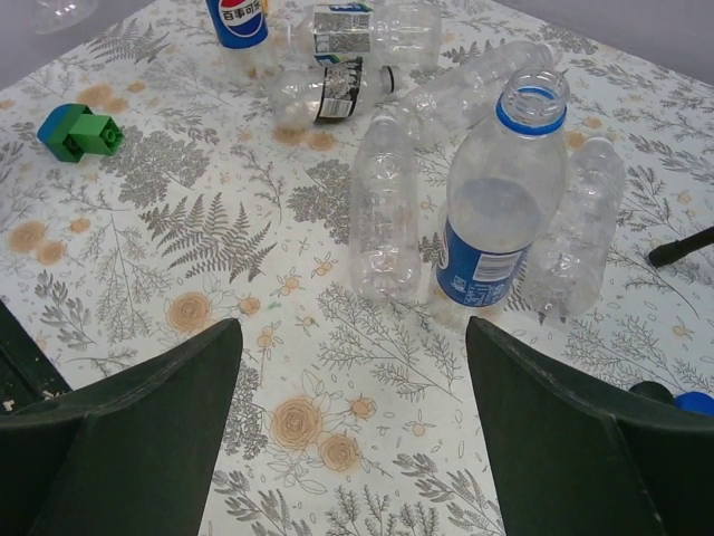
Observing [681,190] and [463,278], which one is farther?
[681,190]

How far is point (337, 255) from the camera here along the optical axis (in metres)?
0.426

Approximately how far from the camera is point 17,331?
16.07 inches

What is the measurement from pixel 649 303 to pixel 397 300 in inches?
8.76

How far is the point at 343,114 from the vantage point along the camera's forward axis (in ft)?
1.626

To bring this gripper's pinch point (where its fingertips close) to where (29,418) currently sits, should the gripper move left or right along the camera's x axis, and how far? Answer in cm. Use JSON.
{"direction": "left", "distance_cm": 4.9}

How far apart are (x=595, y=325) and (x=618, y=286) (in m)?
0.048

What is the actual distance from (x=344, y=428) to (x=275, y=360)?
83mm

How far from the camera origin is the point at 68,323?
0.408 meters

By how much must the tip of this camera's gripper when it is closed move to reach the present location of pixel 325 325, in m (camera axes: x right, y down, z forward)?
(-0.027, 0.028, 0.242)

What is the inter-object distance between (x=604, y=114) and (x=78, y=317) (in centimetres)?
59.8

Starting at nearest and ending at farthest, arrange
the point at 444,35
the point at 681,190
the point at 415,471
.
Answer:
1. the point at 415,471
2. the point at 681,190
3. the point at 444,35

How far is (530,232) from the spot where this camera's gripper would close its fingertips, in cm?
13.9

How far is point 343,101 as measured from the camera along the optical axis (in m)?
0.480

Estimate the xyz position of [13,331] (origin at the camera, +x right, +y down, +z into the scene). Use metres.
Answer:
(-0.324, 0.055, 0.408)

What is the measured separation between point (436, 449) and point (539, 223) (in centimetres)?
19.5

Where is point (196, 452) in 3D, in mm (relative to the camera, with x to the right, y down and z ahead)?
(-40, 45, 108)

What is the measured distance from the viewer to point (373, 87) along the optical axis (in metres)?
0.491

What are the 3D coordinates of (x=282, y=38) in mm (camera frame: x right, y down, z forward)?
(-92, -290, 539)

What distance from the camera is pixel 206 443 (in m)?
0.115

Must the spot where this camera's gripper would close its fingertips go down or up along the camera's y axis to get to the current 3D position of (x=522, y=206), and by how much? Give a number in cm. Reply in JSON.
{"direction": "up", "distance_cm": 5.3}

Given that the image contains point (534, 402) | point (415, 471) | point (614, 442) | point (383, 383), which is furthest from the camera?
point (383, 383)

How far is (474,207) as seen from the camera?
0.240 meters

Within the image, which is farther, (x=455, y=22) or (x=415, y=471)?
(x=455, y=22)

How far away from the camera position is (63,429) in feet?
0.199

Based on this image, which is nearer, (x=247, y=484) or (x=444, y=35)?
(x=247, y=484)

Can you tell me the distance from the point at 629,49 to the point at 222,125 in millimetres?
526
